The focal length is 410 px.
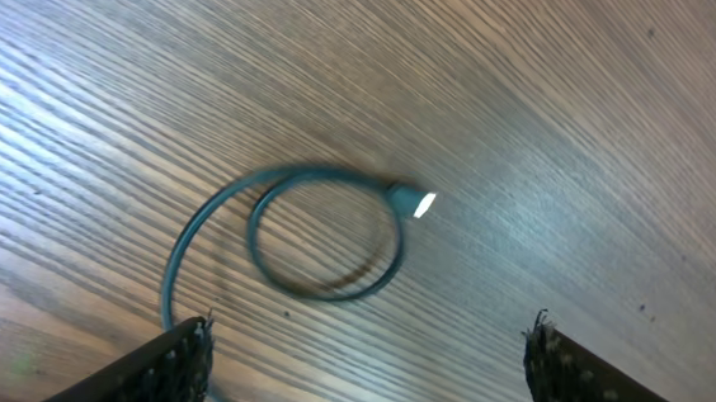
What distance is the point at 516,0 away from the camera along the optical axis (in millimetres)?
198

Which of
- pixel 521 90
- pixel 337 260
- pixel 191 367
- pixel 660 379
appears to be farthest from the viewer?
pixel 660 379

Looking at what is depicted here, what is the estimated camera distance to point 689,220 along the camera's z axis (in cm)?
27.2

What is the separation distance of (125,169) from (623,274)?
1.064 feet

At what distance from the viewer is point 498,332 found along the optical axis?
29.5 centimetres

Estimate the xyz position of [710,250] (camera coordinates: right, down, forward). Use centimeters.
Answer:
(25.7, 3.6, 28.7)

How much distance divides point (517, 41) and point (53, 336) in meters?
0.312

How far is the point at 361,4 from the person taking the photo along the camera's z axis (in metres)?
0.191

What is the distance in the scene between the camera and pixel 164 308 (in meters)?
0.251

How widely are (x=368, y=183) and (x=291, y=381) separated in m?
0.158

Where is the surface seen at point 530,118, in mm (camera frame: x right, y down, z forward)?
(96, -46, 225)

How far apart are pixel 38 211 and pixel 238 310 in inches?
4.60

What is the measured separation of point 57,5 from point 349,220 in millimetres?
166

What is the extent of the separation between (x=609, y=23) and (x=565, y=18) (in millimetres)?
26

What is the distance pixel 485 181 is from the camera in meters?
0.240

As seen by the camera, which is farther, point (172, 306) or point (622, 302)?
point (622, 302)

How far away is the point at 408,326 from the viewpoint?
28.2 centimetres

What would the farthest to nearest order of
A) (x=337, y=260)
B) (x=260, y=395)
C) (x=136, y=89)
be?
(x=260, y=395) > (x=337, y=260) > (x=136, y=89)

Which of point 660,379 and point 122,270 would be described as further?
point 660,379

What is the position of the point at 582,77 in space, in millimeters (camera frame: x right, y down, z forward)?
(123, -67, 219)

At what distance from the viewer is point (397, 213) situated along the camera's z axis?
242 mm

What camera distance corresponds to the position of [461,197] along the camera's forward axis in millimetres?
242

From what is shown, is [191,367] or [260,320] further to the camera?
[260,320]
